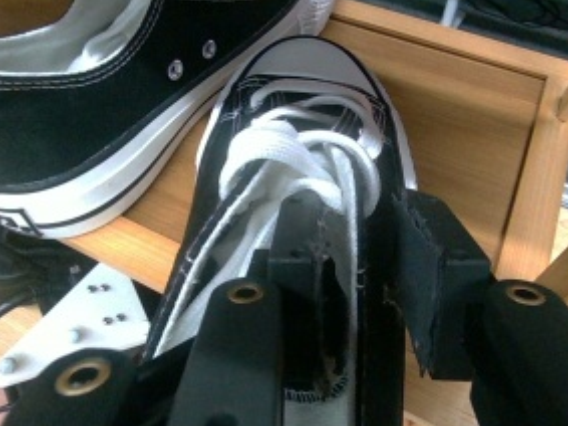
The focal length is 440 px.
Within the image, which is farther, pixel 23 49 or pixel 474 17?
pixel 474 17

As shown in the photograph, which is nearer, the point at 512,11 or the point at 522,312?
the point at 522,312

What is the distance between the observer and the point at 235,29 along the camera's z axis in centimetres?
20.8

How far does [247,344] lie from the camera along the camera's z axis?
0.06 metres

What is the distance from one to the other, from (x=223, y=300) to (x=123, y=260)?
0.12 m

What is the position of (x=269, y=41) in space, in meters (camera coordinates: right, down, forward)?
(-0.007, -0.091, 0.229)

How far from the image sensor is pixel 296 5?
0.24 meters

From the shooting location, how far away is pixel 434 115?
23.2cm

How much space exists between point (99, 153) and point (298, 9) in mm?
136

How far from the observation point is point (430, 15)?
1571 mm

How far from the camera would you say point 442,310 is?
0.252 feet

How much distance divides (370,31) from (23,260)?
25.4 centimetres

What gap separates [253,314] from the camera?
0.07 meters

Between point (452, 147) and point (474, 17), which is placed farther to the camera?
point (474, 17)

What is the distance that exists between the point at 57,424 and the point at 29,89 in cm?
13.0

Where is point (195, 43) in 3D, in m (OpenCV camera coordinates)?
(-0.038, -0.074, 0.193)

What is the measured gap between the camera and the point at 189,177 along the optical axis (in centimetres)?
21.2

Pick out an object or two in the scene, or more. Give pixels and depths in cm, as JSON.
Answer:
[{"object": "black-and-white sneaker", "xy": [294, 155], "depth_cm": 11.4}]
